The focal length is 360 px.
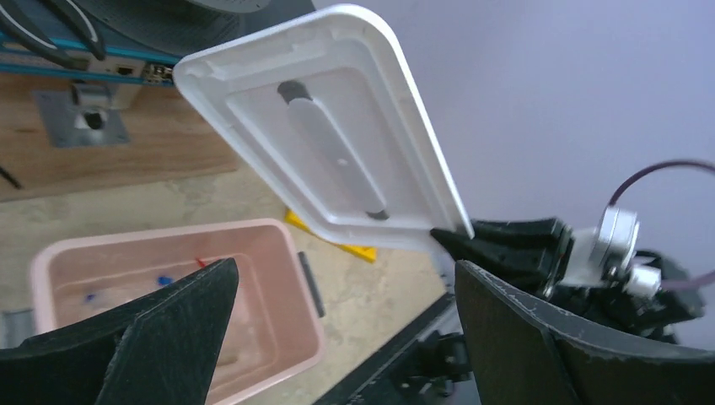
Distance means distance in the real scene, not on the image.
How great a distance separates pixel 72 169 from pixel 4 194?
3.13 inches

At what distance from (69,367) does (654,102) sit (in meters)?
0.894

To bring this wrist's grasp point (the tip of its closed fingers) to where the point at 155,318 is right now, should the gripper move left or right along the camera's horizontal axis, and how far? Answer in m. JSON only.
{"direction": "left", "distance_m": 0.043}

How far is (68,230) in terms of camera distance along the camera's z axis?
0.488 m

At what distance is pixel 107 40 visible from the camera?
29.7cm

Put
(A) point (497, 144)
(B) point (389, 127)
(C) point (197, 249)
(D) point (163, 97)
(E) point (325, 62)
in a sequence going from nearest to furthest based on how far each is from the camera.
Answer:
(E) point (325, 62) → (B) point (389, 127) → (C) point (197, 249) → (D) point (163, 97) → (A) point (497, 144)

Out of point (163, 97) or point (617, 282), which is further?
point (163, 97)

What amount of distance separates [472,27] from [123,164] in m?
0.791

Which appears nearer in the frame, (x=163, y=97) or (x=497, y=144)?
(x=163, y=97)

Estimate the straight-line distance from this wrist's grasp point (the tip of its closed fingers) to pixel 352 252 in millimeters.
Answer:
669

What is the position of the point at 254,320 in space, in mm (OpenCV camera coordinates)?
(-176, 190, 592)

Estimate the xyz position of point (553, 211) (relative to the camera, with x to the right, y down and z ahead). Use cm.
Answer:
(44.2, 1.7, 83.5)

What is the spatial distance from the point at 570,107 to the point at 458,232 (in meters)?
0.567

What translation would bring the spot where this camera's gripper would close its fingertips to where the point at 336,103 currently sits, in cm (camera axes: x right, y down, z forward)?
(-1.3, -10.5, 14.4)

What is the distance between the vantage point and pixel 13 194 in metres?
0.457

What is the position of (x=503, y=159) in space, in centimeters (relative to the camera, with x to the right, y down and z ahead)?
(34.5, -10.7, 88.3)

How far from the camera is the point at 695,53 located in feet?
2.082

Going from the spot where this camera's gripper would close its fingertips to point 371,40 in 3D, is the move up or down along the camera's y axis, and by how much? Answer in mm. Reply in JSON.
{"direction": "up", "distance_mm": 127}

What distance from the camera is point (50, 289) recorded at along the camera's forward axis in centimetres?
33.6

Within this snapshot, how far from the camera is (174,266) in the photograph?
517 millimetres

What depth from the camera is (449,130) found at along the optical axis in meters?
0.954

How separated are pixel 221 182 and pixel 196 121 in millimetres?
127

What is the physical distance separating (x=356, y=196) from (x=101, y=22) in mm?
275

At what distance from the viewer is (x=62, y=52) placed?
269mm

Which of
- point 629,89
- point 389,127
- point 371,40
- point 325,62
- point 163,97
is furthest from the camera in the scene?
point 629,89

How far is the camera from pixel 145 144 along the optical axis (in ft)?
1.956

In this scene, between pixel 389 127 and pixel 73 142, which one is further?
pixel 73 142
